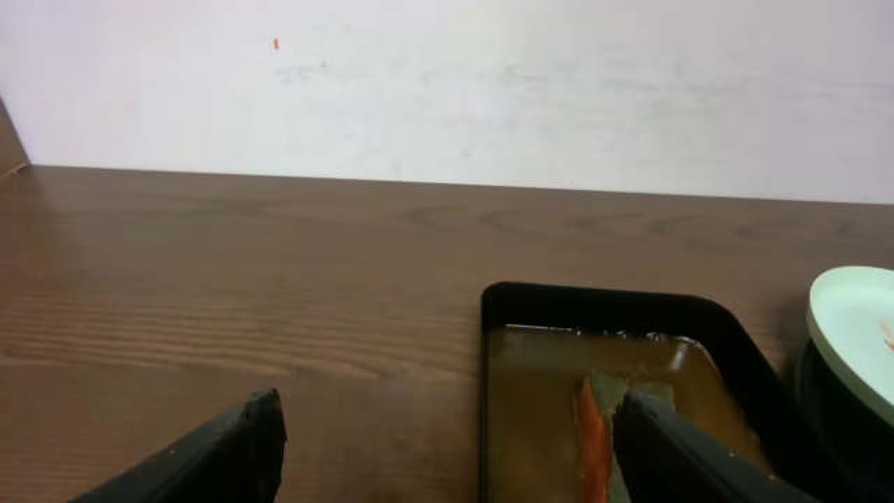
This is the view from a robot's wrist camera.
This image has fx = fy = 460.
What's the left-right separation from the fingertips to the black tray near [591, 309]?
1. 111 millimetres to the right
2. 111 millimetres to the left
1. 111 millimetres to the right
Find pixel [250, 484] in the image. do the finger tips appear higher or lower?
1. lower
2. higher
2. higher
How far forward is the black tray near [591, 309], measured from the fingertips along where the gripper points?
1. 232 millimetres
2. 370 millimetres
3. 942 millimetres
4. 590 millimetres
1. 232 millimetres
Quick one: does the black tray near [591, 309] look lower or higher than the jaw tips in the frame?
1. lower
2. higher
2. higher
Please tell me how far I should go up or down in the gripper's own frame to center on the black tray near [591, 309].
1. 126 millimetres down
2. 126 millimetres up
1. 126 millimetres down
